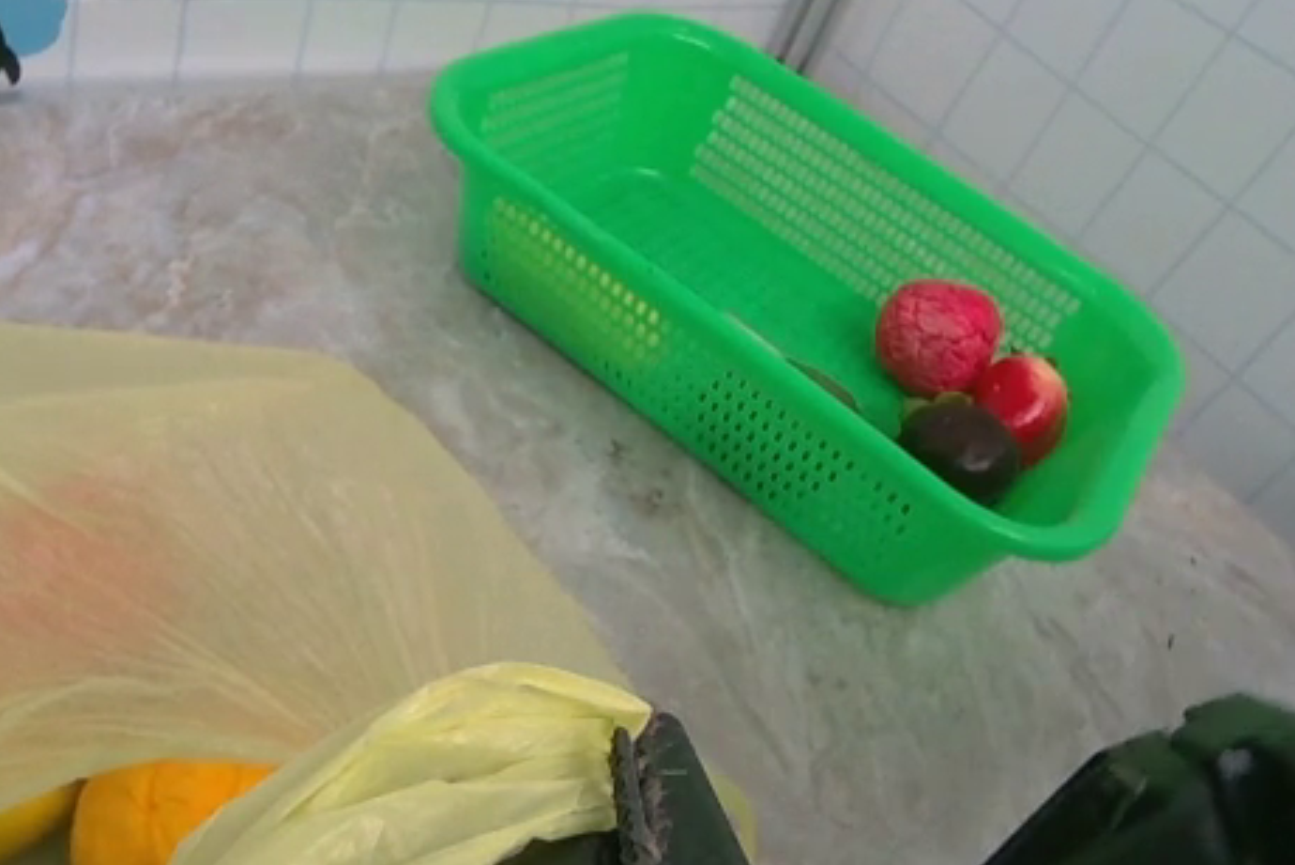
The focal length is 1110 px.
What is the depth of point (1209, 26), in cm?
71.7
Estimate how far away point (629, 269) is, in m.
0.48
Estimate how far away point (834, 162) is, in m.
0.67
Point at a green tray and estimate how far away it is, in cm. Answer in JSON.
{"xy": [682, 209], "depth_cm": 70.3}
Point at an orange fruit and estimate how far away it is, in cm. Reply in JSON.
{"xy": [139, 812], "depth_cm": 28.4}
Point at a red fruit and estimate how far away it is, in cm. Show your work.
Pixel: (938, 328)
Opposite edges: (876, 338), (997, 338)
Span in pixels = 997 − 876 = 121 px
Physical span ≈ 6.5 cm
Distance from the camera = focal length × physical span / span in pixels = 1110 × 6.5 / 121 = 59.6 cm
